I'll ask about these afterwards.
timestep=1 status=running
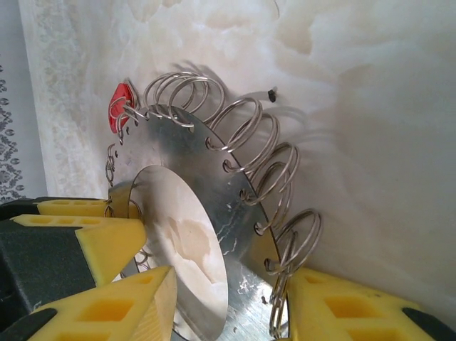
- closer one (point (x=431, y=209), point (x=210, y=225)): point (x=431, y=209)
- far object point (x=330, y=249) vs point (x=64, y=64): point (x=64, y=64)
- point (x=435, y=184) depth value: 0.060 m
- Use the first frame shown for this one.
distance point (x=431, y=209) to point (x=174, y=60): 0.115 m
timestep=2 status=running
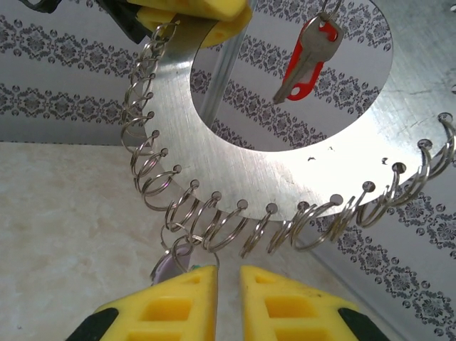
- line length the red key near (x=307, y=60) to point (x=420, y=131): 0.073 m
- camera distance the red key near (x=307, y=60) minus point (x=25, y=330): -0.163 m
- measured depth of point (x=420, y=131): 0.093 m
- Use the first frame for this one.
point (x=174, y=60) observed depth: 0.130 m
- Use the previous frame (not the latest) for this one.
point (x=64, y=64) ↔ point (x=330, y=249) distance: 0.318 m
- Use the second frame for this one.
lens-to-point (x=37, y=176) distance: 0.532 m
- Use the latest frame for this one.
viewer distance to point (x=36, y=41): 0.576 m
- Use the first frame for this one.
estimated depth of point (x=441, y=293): 0.063 m
